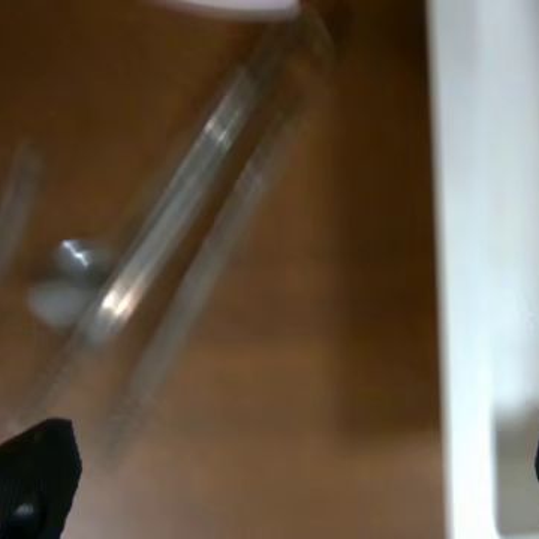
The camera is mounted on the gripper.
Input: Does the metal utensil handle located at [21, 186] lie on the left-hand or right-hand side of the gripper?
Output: left
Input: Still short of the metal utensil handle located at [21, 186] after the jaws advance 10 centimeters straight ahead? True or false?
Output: true
